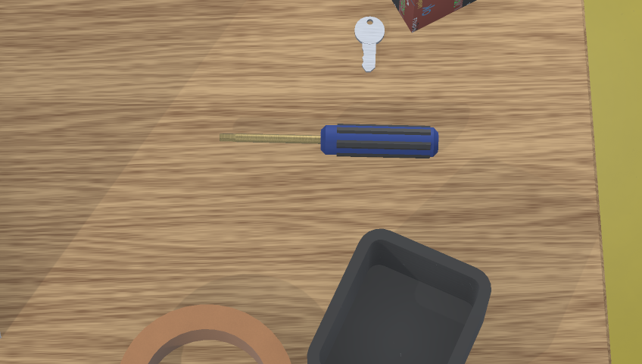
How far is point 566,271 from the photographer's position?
121.1cm

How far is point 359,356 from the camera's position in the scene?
119.0 centimetres

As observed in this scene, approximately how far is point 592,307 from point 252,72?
260 mm

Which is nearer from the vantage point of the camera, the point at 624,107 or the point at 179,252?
the point at 179,252

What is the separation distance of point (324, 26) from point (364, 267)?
0.175 metres

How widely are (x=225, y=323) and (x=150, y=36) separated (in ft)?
0.673

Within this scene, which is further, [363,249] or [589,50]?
[589,50]

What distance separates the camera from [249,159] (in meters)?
1.237

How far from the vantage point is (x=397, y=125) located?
48.44 inches

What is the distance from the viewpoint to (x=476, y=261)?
121.3 centimetres

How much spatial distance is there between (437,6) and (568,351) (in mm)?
232

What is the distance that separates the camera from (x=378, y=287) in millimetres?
1204

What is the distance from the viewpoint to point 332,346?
3.910ft

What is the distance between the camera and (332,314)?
1.148m

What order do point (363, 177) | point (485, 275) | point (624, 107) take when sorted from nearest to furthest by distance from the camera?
point (485, 275)
point (363, 177)
point (624, 107)

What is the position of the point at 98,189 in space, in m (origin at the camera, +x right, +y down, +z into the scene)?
(-0.138, 0.005, 1.230)

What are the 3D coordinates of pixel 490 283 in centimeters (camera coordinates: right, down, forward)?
(9.9, 5.9, 115.4)
